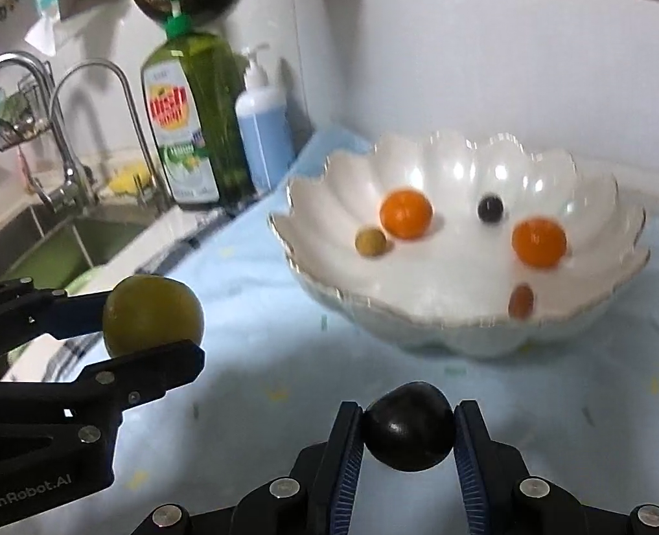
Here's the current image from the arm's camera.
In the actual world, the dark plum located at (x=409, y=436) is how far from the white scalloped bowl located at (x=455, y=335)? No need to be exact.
Approx. 10 cm.
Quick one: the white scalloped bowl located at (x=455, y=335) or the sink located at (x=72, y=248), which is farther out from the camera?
The sink.
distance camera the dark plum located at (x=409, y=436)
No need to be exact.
Approx. 10 cm.
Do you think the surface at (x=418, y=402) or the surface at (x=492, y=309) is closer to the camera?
The surface at (x=418, y=402).
